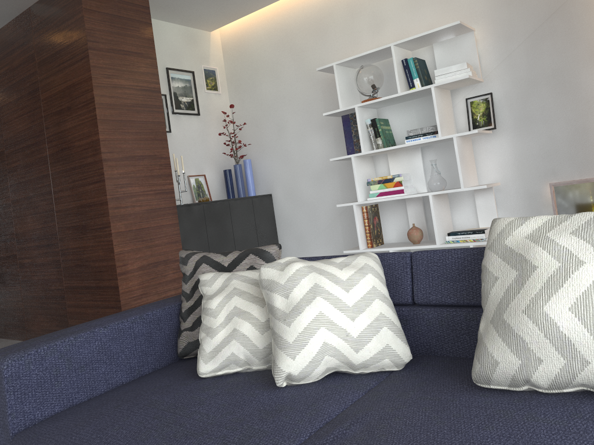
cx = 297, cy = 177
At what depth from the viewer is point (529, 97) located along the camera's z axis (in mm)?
3359

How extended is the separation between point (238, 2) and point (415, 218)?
2.32 m

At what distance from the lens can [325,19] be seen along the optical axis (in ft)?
14.1

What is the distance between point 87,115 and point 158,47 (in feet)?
4.01

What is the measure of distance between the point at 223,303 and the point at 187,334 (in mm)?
271

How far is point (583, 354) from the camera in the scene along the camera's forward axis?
3.48 ft

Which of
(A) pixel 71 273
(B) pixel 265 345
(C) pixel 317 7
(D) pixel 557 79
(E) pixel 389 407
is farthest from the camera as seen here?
(C) pixel 317 7

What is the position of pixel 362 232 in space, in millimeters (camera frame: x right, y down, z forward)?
(493, 422, 3874)

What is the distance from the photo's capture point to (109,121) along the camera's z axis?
11.3ft

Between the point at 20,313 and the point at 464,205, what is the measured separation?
143 inches

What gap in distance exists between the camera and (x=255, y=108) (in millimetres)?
4820

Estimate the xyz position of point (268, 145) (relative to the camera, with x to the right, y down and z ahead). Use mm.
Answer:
(-266, -288, 4746)

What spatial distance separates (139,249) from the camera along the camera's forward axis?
3493mm

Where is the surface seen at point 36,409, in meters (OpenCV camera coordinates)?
(-0.76, 0.68, 1.50)

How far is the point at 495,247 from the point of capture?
4.41 ft

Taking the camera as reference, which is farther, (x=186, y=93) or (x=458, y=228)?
(x=186, y=93)

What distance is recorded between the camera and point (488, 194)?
3.52 m

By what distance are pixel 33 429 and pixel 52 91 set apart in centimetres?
285

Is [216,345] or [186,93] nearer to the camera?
[216,345]

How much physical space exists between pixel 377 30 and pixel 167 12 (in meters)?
1.77

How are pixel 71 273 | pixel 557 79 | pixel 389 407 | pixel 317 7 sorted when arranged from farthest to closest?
pixel 317 7 > pixel 71 273 > pixel 557 79 > pixel 389 407

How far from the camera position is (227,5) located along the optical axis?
4.37 metres

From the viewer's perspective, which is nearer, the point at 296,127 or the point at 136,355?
the point at 136,355
